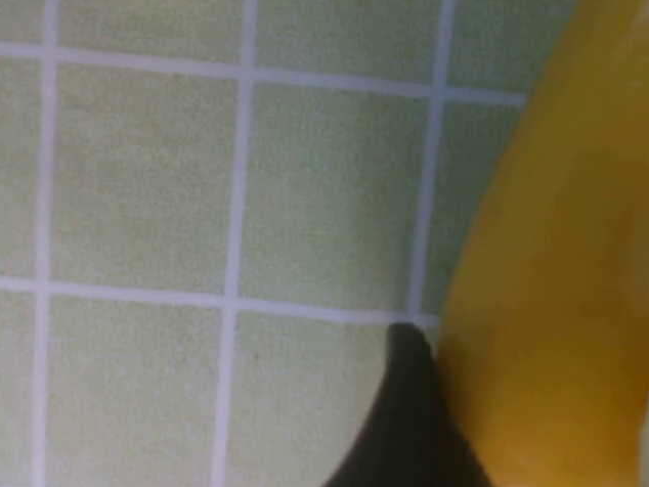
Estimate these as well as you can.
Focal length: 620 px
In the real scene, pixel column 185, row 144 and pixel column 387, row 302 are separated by 2 inches, point to point.
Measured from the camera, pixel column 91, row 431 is 6 inches away.
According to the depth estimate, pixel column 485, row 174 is 5 inches from the camera.
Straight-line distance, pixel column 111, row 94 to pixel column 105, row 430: 3 inches.
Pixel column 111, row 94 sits 5 inches from the camera.
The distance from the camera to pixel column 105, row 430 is 6 inches.
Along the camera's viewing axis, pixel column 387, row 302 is 6 inches out.
